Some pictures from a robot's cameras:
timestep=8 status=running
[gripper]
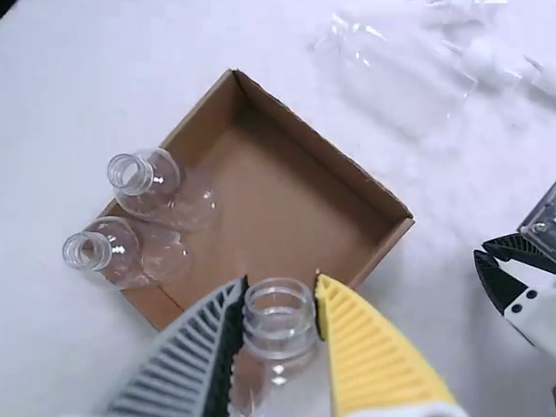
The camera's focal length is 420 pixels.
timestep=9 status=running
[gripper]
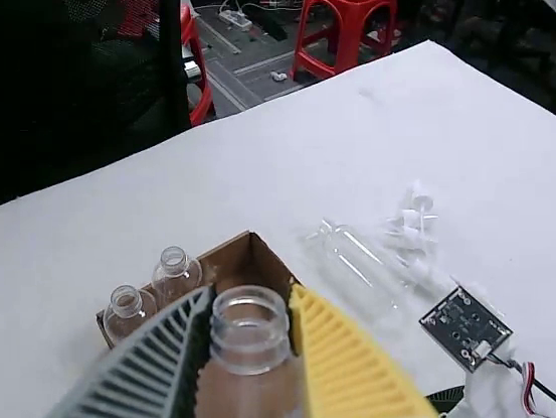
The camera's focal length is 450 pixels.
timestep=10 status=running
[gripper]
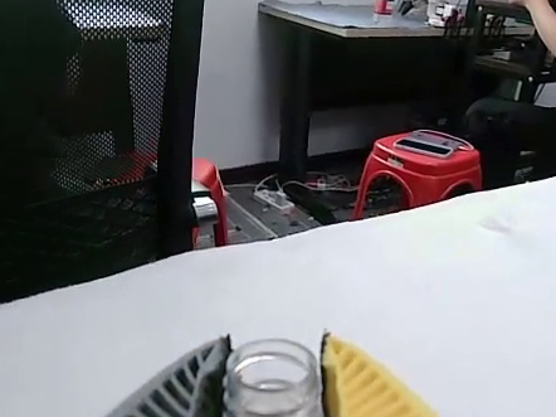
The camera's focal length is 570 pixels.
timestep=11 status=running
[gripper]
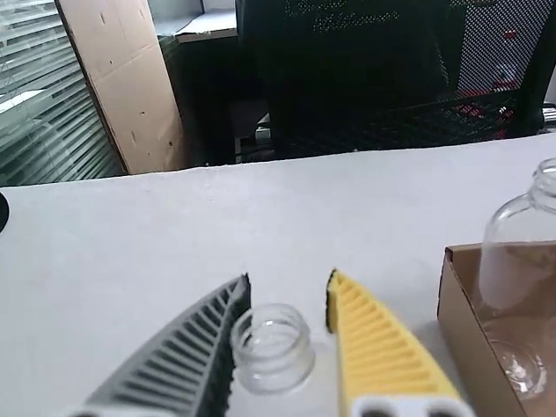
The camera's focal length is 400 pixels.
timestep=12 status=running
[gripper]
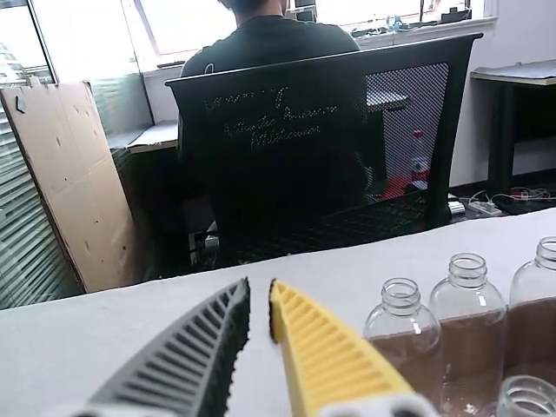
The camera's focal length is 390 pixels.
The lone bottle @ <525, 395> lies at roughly 137 mm from the camera.
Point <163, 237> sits 1600 mm from the camera.
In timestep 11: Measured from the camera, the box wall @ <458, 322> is 196 mm away.
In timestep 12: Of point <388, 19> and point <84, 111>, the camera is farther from point <388, 19>.
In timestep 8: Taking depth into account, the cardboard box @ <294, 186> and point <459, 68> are 159 mm apart.
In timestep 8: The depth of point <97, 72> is 339 mm.
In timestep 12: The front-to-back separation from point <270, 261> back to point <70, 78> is 614 mm.
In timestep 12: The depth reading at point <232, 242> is 706 mm.
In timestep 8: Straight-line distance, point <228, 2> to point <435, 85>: 178 mm.
